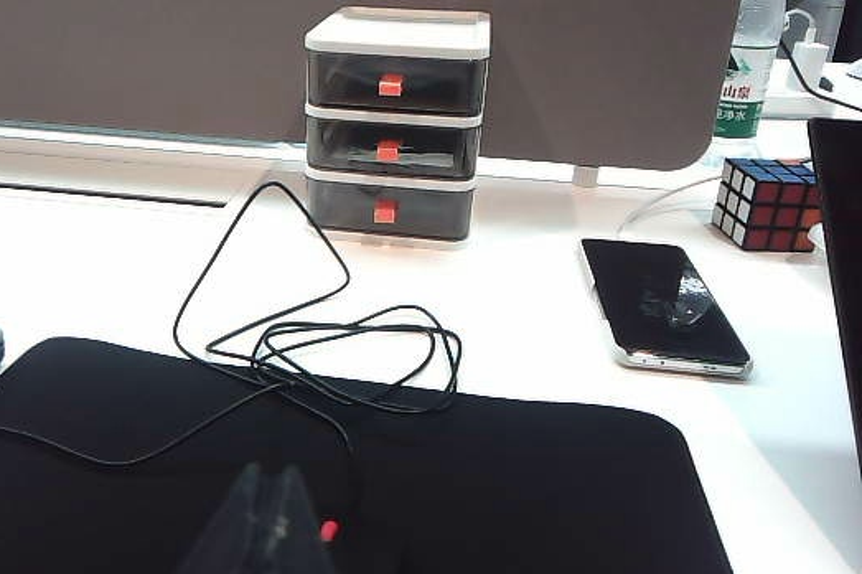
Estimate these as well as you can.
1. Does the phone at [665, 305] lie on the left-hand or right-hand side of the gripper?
It's right for the phone at [665, 305].
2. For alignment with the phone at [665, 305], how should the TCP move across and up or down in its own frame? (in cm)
It's 20.8cm right and 22.5cm down.
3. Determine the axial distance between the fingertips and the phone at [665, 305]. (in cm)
Looks like 32.1cm.
